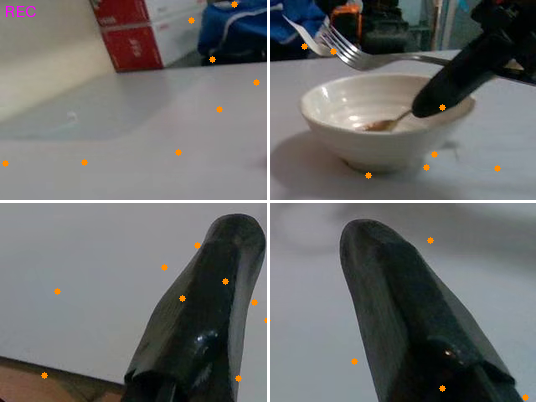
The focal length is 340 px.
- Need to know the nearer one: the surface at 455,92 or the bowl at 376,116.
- The surface at 455,92.
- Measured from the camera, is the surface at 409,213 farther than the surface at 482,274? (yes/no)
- Yes.
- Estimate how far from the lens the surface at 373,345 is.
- 7.6 cm.
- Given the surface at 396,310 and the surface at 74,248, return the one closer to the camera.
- The surface at 396,310.
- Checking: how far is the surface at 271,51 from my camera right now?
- 79.9 cm.
